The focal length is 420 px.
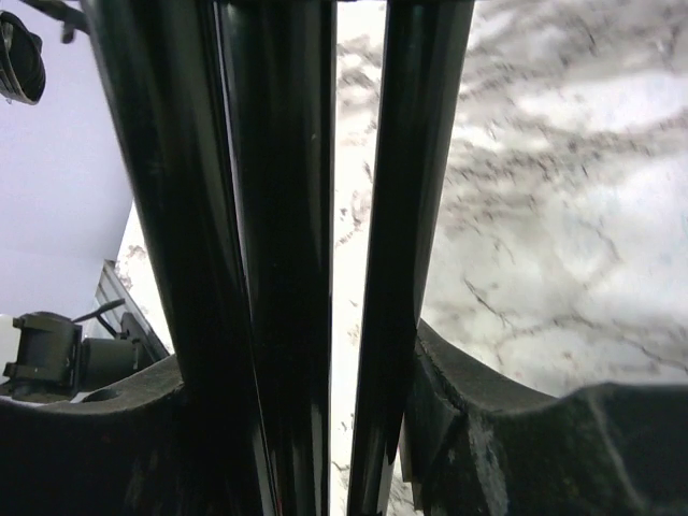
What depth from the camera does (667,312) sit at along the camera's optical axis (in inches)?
5.98

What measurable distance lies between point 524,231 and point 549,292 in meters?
0.03

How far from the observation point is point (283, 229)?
7.1 cm

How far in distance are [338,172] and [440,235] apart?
4.22 inches

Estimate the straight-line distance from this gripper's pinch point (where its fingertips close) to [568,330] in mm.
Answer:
102

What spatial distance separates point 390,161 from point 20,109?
745 mm

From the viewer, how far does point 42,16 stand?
1.930 feet

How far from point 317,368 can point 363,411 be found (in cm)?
1.9

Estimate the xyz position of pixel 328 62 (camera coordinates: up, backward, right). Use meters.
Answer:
(0.029, -0.061, -0.003)

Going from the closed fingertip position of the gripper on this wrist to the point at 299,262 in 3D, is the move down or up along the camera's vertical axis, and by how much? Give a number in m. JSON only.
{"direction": "up", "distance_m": 0.019}

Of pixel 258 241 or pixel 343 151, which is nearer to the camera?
pixel 258 241

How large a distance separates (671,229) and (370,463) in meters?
0.14

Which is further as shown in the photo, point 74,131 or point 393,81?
point 74,131

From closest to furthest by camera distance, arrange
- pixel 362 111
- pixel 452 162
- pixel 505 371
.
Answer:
1. pixel 505 371
2. pixel 452 162
3. pixel 362 111

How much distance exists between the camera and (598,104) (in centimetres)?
18.2

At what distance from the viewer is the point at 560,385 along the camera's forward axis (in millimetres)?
173

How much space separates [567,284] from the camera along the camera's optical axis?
178mm

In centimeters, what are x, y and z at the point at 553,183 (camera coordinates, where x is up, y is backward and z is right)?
(3.5, -19.1, 9.4)

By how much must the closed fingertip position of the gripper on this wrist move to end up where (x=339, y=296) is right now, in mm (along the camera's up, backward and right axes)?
(-4, -133, 0)

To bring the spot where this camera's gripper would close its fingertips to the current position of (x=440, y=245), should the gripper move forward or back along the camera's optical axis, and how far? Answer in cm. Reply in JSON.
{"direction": "forward", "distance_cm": 8.1}

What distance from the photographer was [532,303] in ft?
0.62

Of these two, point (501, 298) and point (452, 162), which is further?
point (452, 162)

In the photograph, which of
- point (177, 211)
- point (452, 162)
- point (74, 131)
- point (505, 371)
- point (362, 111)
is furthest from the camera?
point (74, 131)

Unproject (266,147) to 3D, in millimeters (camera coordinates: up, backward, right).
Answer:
(17, -64, -12)

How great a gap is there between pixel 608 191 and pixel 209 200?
0.17 m

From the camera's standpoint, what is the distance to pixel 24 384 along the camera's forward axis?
1.353ft

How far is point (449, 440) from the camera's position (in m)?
0.06
